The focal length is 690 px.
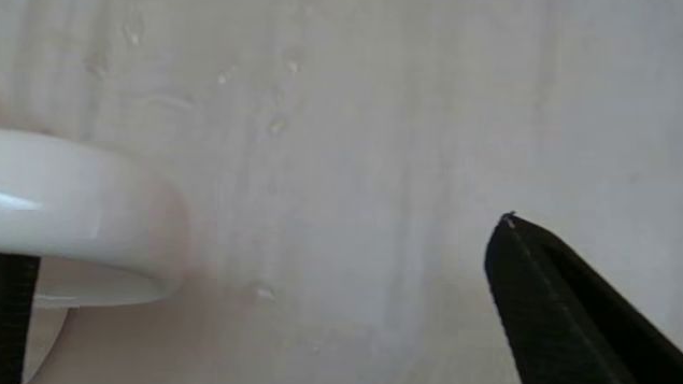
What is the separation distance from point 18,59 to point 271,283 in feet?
0.293

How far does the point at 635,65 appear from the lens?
0.560ft

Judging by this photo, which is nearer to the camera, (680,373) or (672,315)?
(680,373)

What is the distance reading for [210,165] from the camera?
0.166 m

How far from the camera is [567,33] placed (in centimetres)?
17.3

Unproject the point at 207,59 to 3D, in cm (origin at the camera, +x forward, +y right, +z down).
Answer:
(17.3, -3.4, -3.3)

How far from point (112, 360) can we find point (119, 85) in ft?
0.226

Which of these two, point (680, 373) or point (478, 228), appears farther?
point (478, 228)

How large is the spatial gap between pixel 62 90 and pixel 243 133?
0.049 m

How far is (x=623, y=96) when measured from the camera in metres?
0.169

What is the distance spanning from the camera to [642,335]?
0.306 ft

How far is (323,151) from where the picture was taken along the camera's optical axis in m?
0.167

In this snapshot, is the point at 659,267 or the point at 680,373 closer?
the point at 680,373

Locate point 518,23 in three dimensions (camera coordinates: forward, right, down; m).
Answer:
(0.174, 0.040, -0.039)

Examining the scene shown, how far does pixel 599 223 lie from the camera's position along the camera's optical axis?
16.2 centimetres

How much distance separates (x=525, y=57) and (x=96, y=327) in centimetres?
11.8

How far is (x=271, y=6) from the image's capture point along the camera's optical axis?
0.577 ft

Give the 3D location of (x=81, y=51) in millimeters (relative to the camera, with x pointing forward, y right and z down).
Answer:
(174, -67, -37)

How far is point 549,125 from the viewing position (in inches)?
6.60

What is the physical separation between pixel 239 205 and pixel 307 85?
3.3 cm

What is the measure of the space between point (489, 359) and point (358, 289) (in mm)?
32
